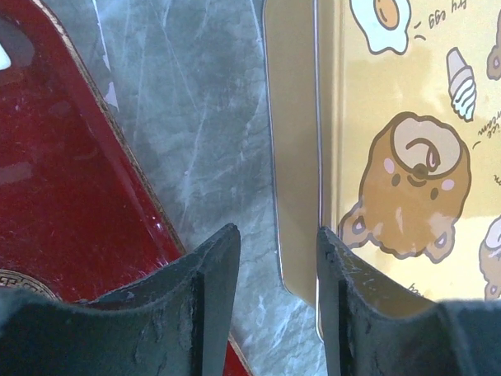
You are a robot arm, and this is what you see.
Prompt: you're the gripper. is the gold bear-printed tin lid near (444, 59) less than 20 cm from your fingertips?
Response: Yes.

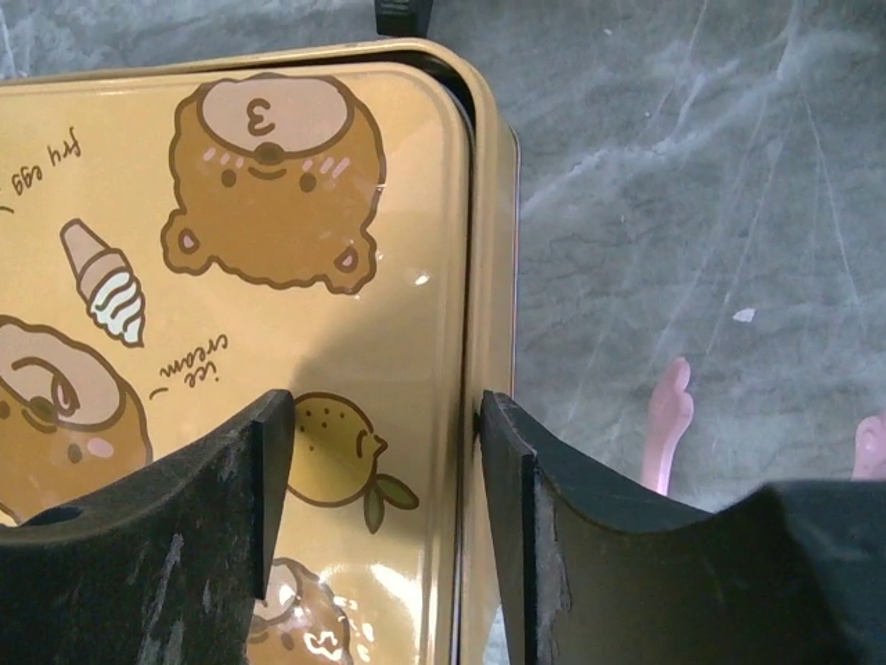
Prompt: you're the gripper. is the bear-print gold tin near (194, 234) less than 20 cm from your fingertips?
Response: Yes.

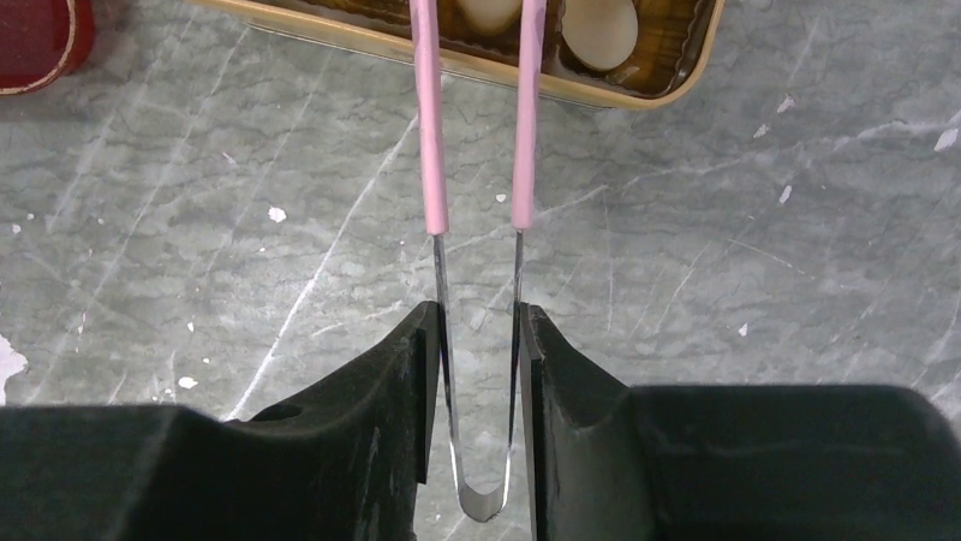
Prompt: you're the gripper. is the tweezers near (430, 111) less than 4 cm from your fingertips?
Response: No.

